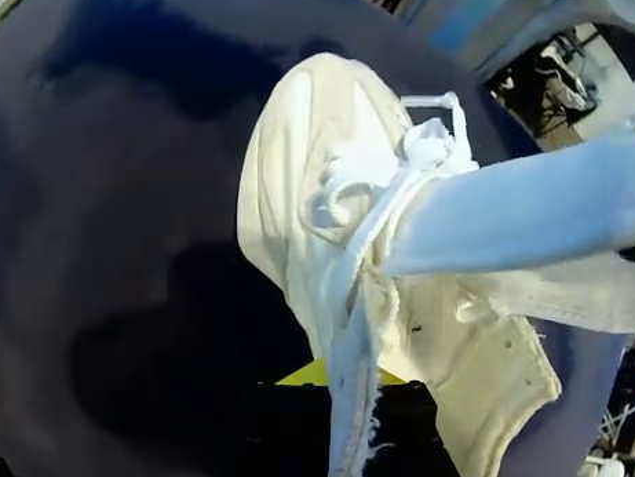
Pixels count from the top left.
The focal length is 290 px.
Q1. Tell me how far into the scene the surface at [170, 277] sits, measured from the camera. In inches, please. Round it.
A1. Roughly 8 inches from the viewpoint.

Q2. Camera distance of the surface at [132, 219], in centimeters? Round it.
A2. The camera is 21 centimeters from the surface at [132, 219].

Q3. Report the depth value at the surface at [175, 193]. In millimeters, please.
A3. 224 millimeters from the camera.

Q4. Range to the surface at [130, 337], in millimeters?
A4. Roughly 189 millimeters from the viewpoint.

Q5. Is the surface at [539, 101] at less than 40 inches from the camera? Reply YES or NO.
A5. NO

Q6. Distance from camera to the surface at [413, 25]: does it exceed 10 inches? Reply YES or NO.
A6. YES

